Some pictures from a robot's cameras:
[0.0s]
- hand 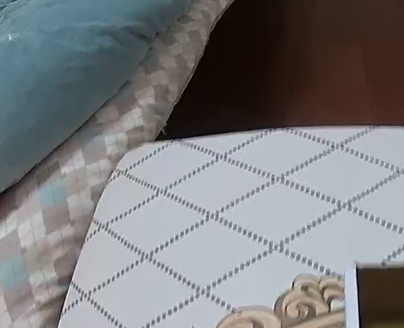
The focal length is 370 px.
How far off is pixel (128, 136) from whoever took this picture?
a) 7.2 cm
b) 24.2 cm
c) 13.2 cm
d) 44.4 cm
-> d) 44.4 cm
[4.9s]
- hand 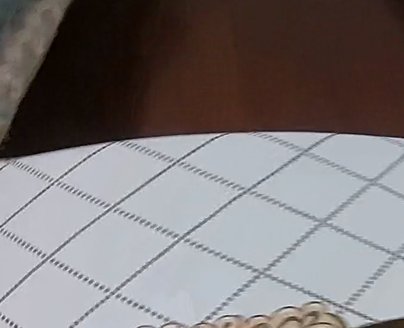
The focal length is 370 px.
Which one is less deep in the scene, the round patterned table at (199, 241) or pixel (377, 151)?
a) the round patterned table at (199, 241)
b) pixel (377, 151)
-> a) the round patterned table at (199, 241)
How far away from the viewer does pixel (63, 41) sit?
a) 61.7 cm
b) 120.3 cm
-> b) 120.3 cm
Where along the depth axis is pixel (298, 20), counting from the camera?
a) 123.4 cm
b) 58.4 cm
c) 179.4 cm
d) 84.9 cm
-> a) 123.4 cm
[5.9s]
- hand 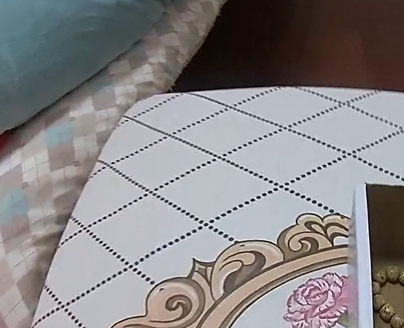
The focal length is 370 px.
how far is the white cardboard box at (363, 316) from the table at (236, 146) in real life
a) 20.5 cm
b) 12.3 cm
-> a) 20.5 cm
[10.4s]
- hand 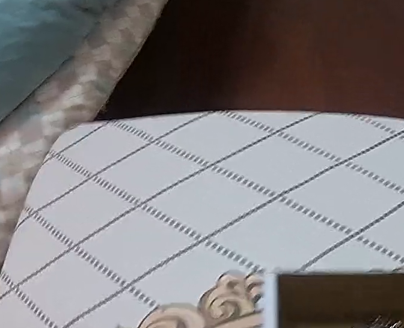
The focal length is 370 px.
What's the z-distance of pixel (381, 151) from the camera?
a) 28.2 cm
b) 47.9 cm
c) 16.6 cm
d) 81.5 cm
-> a) 28.2 cm
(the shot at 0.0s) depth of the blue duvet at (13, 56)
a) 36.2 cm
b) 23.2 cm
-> a) 36.2 cm
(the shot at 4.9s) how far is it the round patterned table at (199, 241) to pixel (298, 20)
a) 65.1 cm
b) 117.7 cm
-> b) 117.7 cm
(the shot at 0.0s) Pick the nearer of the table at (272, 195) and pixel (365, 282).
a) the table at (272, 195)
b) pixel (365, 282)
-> b) pixel (365, 282)
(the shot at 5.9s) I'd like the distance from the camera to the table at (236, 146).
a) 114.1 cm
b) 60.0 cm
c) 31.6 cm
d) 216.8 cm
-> c) 31.6 cm
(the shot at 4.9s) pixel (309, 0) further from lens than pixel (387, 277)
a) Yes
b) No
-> a) Yes
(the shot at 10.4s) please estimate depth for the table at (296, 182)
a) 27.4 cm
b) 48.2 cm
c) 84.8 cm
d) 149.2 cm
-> a) 27.4 cm
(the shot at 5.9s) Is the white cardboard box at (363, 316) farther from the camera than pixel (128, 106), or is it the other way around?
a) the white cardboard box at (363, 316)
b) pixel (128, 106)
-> b) pixel (128, 106)
